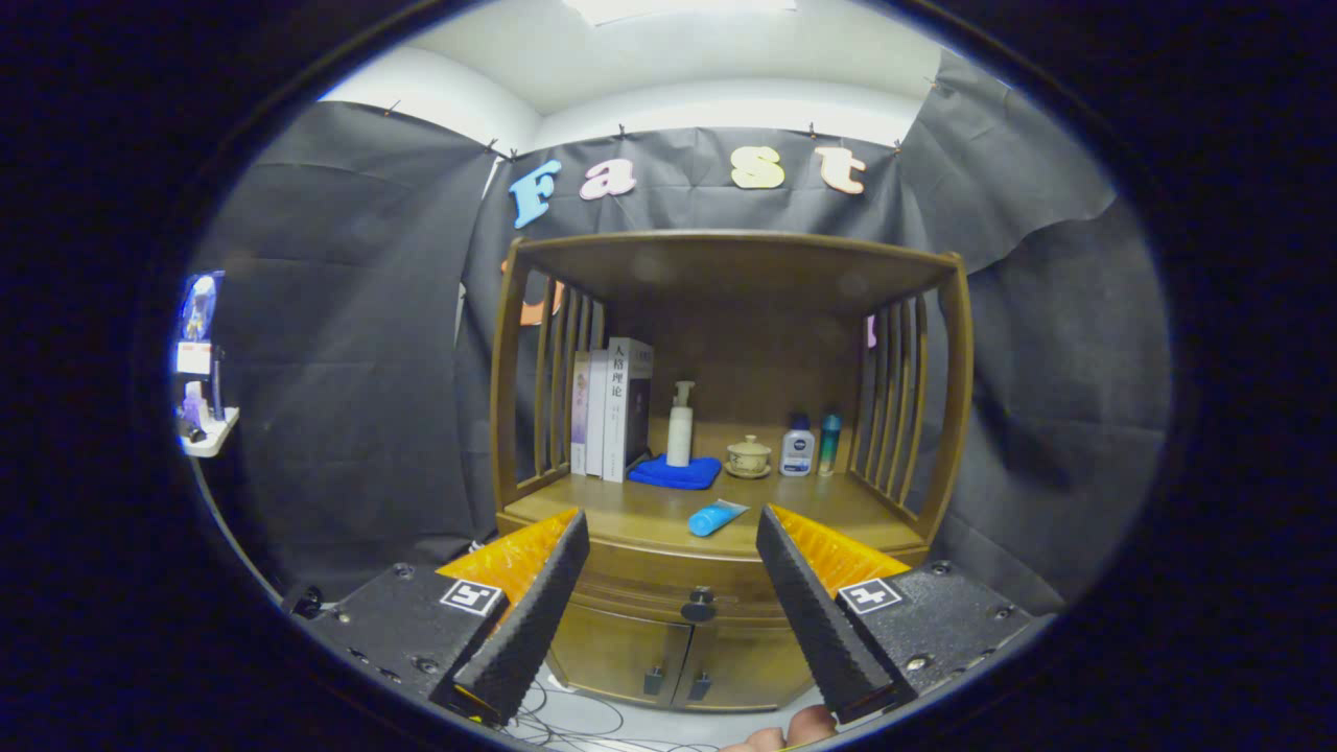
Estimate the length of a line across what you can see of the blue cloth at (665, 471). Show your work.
True span ≈ 14.7 cm
Opposite edges: (631, 470), (717, 474)
Span in pixels = √((717 − 631)² + (474 − 470)²) = 86 px
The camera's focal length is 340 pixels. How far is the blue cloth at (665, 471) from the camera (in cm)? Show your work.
Distance = focal length × true span ÷ span in pixels = 340 × 14.7 ÷ 86 = 58.1 cm
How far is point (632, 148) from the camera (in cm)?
102.8
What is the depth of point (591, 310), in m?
0.603
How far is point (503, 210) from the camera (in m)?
1.056
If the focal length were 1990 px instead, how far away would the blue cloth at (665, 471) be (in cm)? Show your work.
Distance = focal length × true span ÷ span in pixels = 1990 × 14.7 ÷ 86 = 340.2 cm
